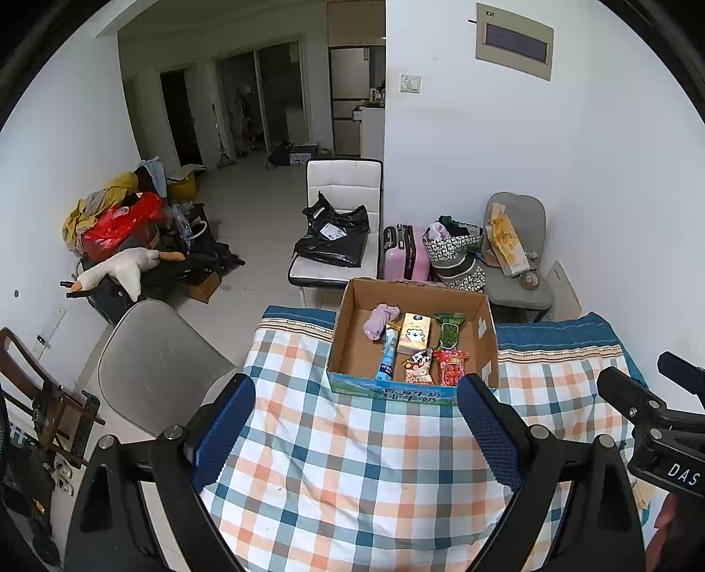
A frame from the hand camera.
**Question:** farther from camera: pixel (x=494, y=220) or pixel (x=558, y=385)?
a: pixel (x=558, y=385) b: pixel (x=494, y=220)
**Answer:** b

**Question:** farther from camera: pixel (x=242, y=329) or pixel (x=222, y=94)?
a: pixel (x=242, y=329) b: pixel (x=222, y=94)
**Answer:** b

**Question:** farther from camera: pixel (x=184, y=302) or pixel (x=383, y=458)?
a: pixel (x=184, y=302) b: pixel (x=383, y=458)
**Answer:** a

**Question:** Say whether pixel (x=402, y=174) is located less than 0.61 m from the camera that shot this.
a: No b: Yes
**Answer:** a

